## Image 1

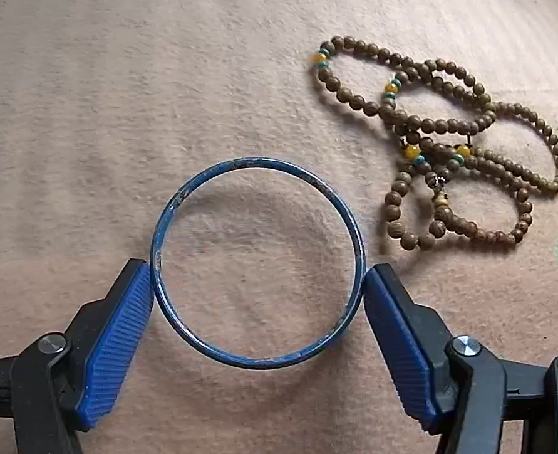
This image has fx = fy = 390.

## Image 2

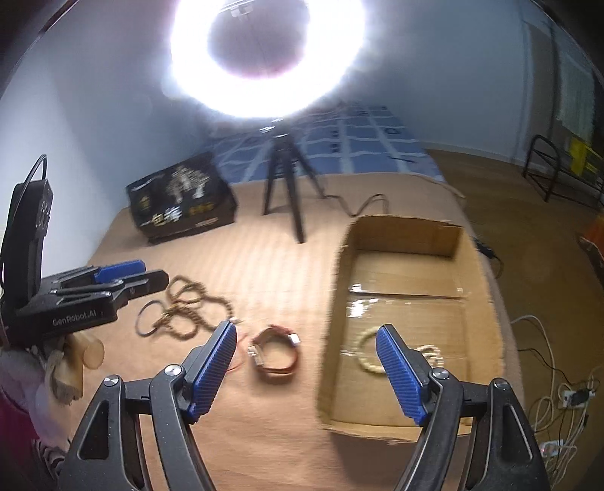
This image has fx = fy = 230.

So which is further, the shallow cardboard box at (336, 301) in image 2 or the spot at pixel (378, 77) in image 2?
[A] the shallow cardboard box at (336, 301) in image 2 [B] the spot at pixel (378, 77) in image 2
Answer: B
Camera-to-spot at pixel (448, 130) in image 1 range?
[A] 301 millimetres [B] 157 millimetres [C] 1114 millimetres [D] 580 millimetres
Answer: B
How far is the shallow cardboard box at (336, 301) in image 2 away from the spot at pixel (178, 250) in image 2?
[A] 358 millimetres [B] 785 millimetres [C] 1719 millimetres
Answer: A
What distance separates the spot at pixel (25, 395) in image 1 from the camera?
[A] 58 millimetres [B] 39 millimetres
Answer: A
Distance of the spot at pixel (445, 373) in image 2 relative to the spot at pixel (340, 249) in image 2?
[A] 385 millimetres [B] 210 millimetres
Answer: B
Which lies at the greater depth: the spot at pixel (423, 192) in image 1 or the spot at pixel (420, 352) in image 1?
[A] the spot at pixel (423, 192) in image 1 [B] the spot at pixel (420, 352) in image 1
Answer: A
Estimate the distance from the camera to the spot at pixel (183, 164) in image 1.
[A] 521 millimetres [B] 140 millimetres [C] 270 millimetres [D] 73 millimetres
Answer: B
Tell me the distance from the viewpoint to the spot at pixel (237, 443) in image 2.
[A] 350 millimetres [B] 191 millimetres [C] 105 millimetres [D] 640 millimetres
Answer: B
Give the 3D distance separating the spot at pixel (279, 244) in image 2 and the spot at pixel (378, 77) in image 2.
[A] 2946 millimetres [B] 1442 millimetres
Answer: B
